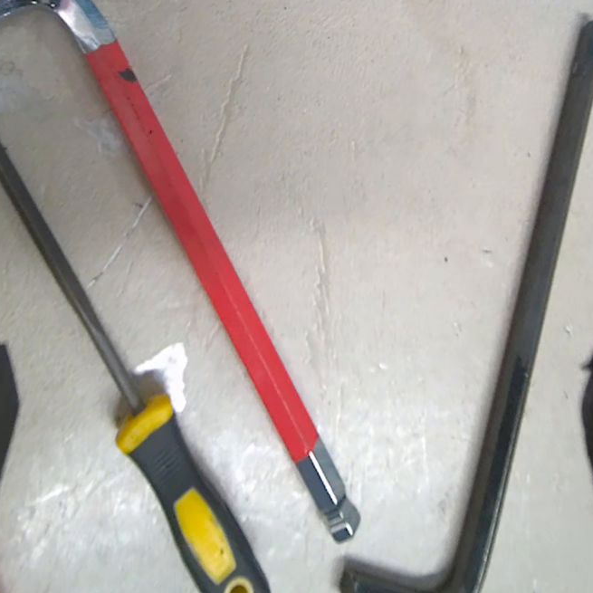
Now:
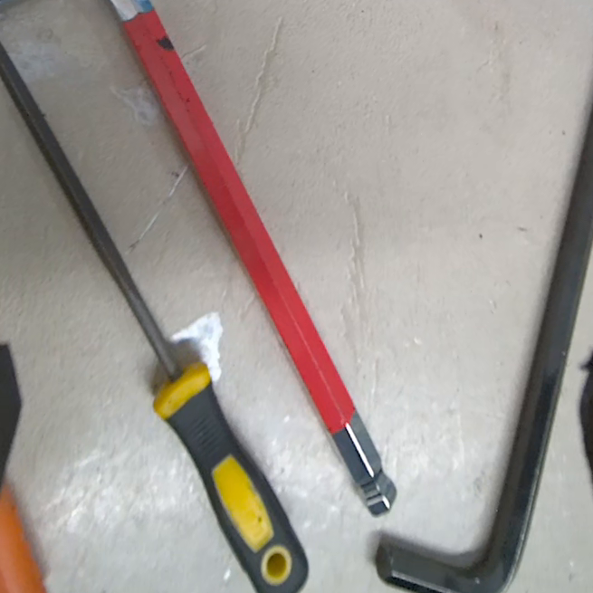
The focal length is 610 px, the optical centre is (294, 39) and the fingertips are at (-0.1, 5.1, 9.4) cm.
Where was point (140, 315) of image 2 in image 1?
[103, 348]
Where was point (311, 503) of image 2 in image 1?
[276, 531]
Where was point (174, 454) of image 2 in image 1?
[136, 487]
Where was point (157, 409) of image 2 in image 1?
[119, 443]
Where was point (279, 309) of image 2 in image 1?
[242, 338]
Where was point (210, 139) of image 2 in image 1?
[173, 170]
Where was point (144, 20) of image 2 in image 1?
[107, 52]
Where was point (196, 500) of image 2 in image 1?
[158, 532]
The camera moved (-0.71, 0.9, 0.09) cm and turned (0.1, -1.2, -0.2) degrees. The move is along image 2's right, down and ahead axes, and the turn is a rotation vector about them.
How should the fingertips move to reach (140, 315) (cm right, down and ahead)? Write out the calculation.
Match in image 1: (103, 348)
Lens distortion: small
With the camera's turn undone = (103, 348) rotated by (-0.1, 1.2, 0.2) degrees = (116, 347)
Shift in y = 347 - 315 = 32 px
Pixels from centre = 347 - 39 = 308 px
Depth = (focal length × move down - pixels from centre × move ahead) / shift = (610 × 0.9 - 308 × 0.09) / 32 = (549 - 27.72) / 32 = 521.28 / 32 = 16.3 cm
Right of the camera ≈ -4.1 cm
Down from the camera ≈ 6.9 cm
From the fingertips = (right, down, depth) - fingertips = (-4.1, 6.9, 16.3) - (-0.1, 5.1, 9.4) = (-4.0, 1.8, 6.9) cm
Would closing now pinch that exact spot? no
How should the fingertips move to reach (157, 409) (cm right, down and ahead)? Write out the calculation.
Match in image 1: (119, 443)
Lens distortion: small
With the camera's turn undone = (119, 443) rotated by (-0.1, 1.2, 0.2) degrees = (131, 442)
Shift in y = 442 - 409 = 33 px
Pixels from centre = 442 - 39 = 403 px
Depth = (focal length × move down - pixels from centre × move ahead) / shift = (610 × 0.9 - 403 × 0.09) / 33 = (549 - 36.27) / 33 = 512.73 / 33 = 15.5 cm
Right of the camera ≈ -3.5 cm
Down from the camera ≈ 8.8 cm
From the fingertips = (right, down, depth) - fingertips = (-3.5, 8.8, 15.5) - (-0.1, 5.1, 9.4) = (-3.4, 3.7, 6.1) cm
Would closing now pinch that exact spot? no
